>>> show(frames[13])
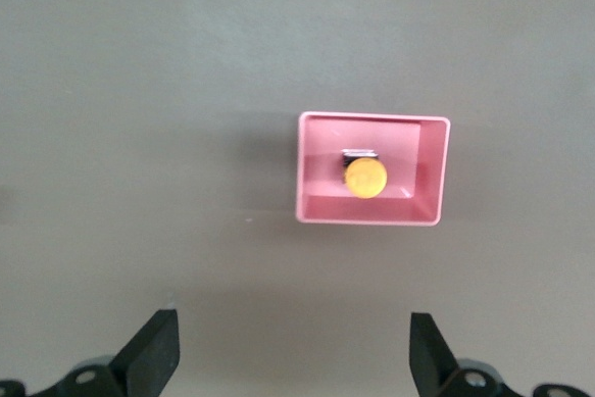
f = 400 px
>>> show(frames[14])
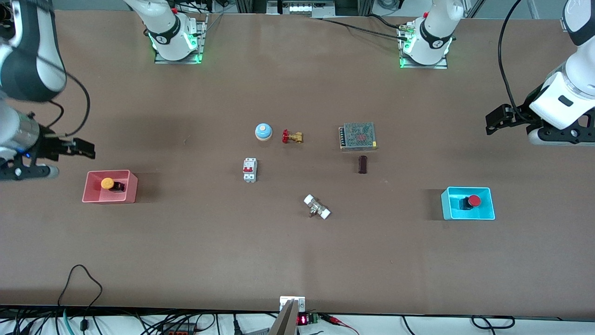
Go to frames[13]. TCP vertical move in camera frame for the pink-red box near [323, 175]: up
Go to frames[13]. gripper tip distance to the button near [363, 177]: 22.6 centimeters
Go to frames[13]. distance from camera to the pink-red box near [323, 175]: 45.5 centimeters
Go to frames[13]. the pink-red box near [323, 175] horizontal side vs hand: right
